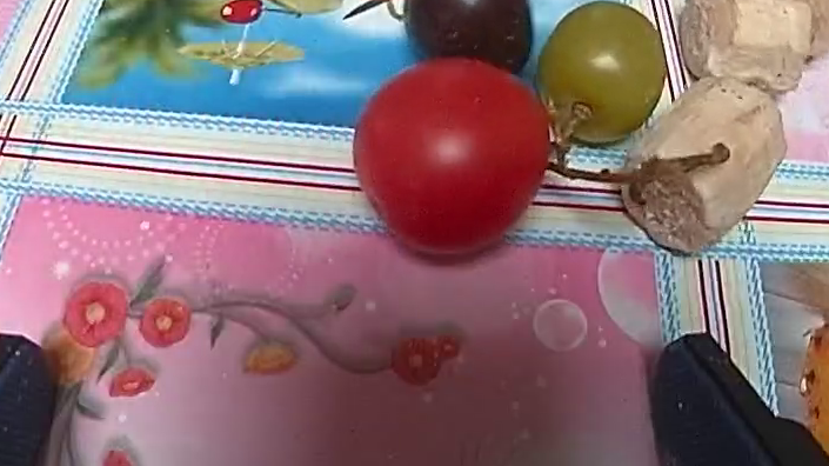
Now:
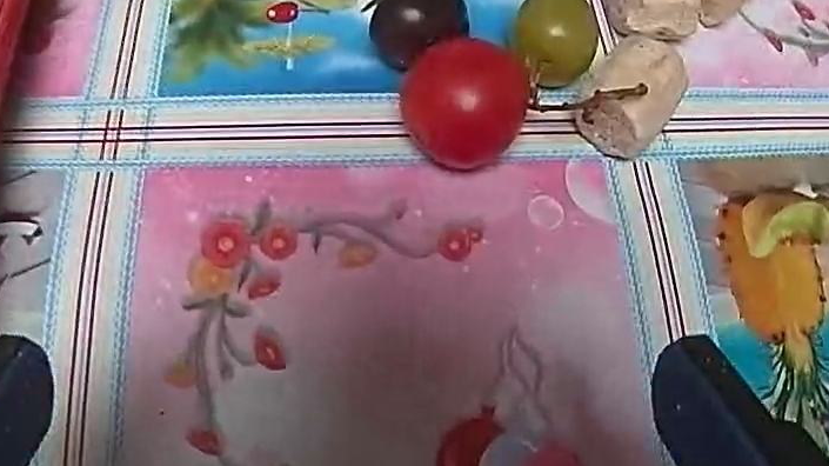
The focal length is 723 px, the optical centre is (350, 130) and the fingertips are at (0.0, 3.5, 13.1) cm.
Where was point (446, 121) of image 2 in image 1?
[415, 176]
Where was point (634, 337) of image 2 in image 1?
out of view
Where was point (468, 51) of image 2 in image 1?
[464, 80]
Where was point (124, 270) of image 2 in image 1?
out of view
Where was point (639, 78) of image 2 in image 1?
[718, 135]
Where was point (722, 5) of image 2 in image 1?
[826, 37]
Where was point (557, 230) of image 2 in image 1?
[575, 352]
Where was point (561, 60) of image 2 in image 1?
[608, 105]
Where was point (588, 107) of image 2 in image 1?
[641, 178]
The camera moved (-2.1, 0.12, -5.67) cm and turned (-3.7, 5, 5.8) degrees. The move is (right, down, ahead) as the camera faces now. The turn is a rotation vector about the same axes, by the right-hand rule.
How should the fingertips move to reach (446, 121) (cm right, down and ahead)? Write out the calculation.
Same point in image 1: (415, 176)
Lens distortion: small
Corrected for the turn = (415, 176) rotated by (3.7, -5, -5.8) degrees = (354, 126)
Disparity in x = 354 - 446 = -92 px
Pixels from centre = 354 - 350 = 4 px
Depth = (focal length * move right - pixels from centre * move ahead) / disparity = (723 * (-2.1) - 4 * (-5.67)) / (-92) = (-1518.3 - (-22.68)) / (-92) = -1495.62 / (-92) = 16.3 cm
Right of the camera = (x - centre x) * depth / focal length = (446 - 350) * 16.3 / 723 = 2.2 cm
Down from the camera = (y - centre y) * depth / focal length = (121 - 130) * 16.3 / 723 = -0.2 cm
Offset = (right, down, depth) - fingertips = (2.2, -0.2, 16.3) - (0.0, 3.5, 13.1) = (2.2, -3.7, 3.2) cm
Between the fingers? no
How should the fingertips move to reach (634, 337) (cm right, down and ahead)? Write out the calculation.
Same point in image 1: out of view, so can't triangulate
Depth by eye: about 15.8 cm
Right of the camera: about 6.8 cm
Down from the camera: about 4.9 cm
Offset = (right, down, depth) - fingertips = (6.8, 4.9, 15.8) - (0.0, 3.5, 13.1) = (6.8, 1.4, 2.7) cm
Between the fingers? no
